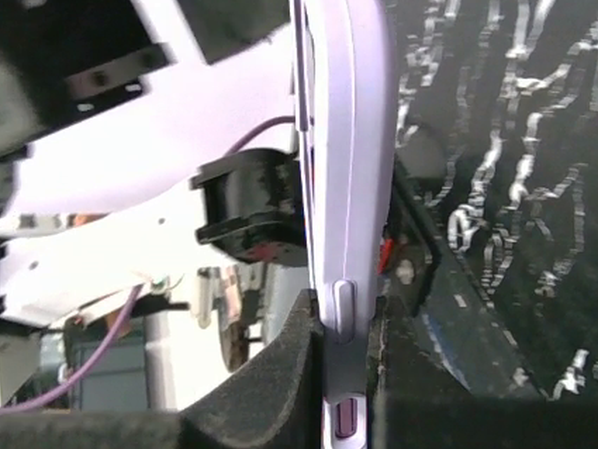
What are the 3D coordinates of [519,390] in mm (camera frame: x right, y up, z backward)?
(130, -98, -343)

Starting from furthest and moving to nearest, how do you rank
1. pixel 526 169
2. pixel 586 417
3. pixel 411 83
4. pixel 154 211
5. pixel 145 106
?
1. pixel 145 106
2. pixel 154 211
3. pixel 411 83
4. pixel 526 169
5. pixel 586 417

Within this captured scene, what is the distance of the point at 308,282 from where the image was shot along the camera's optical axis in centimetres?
78.7

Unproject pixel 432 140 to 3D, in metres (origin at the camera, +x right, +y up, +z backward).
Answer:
(0.097, 0.061, -0.435)

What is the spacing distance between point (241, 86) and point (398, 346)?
704mm

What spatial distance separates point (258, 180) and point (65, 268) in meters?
0.174

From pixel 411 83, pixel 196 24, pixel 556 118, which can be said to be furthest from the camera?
pixel 411 83

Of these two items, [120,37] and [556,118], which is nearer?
[120,37]

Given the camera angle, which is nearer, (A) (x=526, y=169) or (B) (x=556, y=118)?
(B) (x=556, y=118)

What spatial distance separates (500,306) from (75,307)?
363 millimetres

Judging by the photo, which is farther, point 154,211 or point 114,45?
point 154,211

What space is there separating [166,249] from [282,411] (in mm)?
427

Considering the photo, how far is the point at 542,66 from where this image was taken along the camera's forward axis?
30.9 cm

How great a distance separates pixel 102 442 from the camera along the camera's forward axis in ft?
0.113

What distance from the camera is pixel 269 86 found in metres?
0.784

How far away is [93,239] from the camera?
1.671 ft

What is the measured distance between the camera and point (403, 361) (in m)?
0.096

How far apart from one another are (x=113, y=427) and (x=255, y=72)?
2.495ft

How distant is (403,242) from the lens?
48.3 cm

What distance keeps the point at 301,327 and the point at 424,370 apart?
0.030 m

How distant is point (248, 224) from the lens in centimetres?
45.2

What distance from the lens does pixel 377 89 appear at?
0.293ft

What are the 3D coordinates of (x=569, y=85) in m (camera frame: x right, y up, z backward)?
(0.135, 0.070, -0.290)
